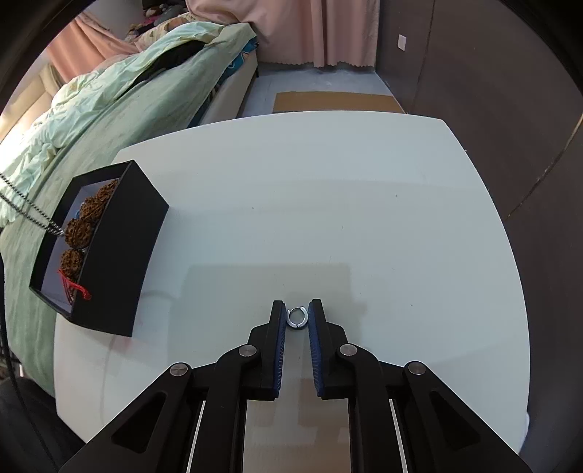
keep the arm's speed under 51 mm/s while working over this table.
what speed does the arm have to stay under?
it has to stay under 51 mm/s.
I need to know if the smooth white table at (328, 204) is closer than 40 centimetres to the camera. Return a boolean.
true
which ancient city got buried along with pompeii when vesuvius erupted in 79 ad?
herculaneum
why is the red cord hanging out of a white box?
the box with the red cord is actually black, not white.
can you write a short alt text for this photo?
a black gripper holds a small silver ring over a white table, with an open black box off to the left.
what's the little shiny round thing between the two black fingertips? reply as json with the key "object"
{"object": "silver ring"}
